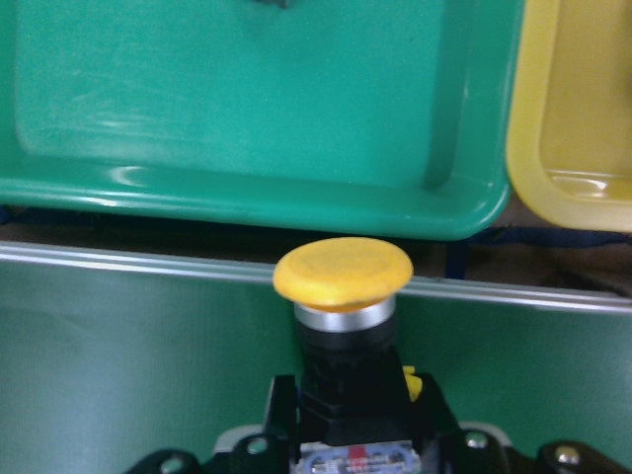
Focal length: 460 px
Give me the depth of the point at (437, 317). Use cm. 16.3 centimetres
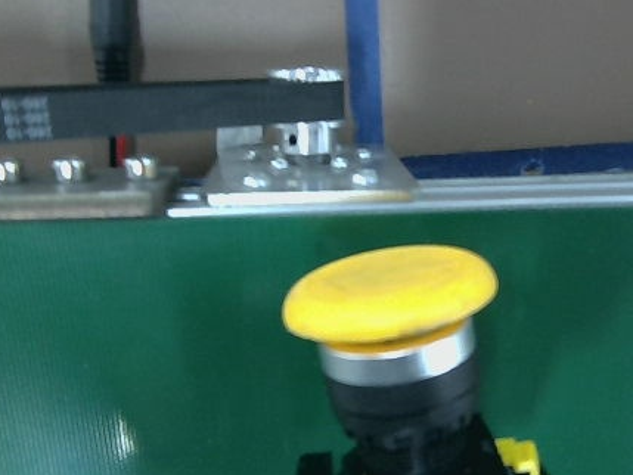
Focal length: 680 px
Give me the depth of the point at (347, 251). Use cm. 15.2 centimetres
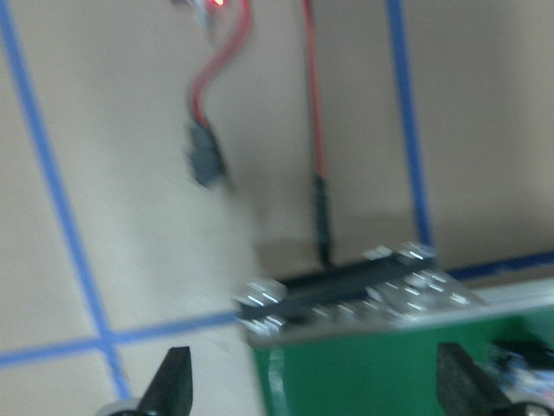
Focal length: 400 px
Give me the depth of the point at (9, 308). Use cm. 27.3 centimetres
